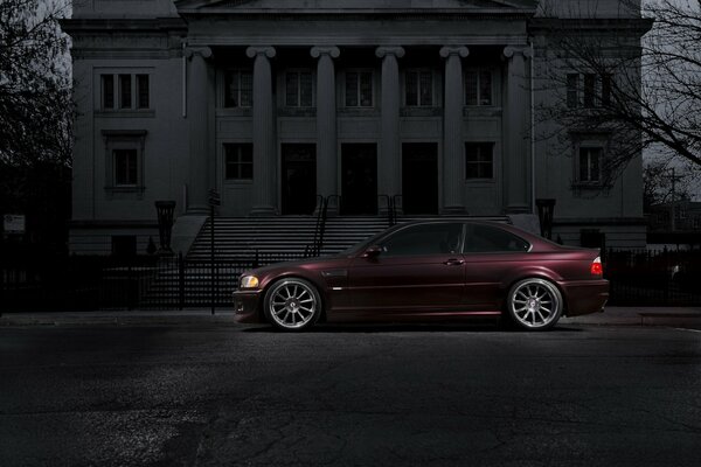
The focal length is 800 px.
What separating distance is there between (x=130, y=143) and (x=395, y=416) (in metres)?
33.9

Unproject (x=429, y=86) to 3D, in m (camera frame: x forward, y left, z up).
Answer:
(36.84, -3.65, 6.78)

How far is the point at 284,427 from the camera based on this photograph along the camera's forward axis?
5.09 metres

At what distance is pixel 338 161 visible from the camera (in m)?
36.3

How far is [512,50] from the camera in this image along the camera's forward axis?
34.1 meters

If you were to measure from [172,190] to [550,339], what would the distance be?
29.0 metres

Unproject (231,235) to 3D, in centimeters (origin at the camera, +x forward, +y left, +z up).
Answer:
(3042, 453, -7)

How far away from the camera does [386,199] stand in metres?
34.0

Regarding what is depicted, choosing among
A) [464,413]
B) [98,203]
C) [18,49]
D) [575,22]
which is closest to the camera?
[464,413]

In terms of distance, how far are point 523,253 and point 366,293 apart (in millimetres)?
2311

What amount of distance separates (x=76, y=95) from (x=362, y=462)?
35626 millimetres

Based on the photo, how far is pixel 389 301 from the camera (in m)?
11.1

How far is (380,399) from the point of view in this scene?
5.98 m

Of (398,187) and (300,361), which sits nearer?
(300,361)

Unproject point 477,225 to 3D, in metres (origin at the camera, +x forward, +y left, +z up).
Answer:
(11.52, -1.83, 0.11)

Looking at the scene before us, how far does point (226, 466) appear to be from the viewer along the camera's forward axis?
14.0 feet

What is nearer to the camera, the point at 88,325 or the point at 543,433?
the point at 543,433

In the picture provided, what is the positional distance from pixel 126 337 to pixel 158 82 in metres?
27.8

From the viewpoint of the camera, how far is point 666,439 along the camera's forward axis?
4.81 m

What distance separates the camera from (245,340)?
10.3 m

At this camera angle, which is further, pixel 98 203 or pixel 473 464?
pixel 98 203

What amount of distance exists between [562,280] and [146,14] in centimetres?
3089

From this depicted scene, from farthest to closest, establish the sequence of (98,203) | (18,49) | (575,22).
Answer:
(98,203) > (575,22) > (18,49)
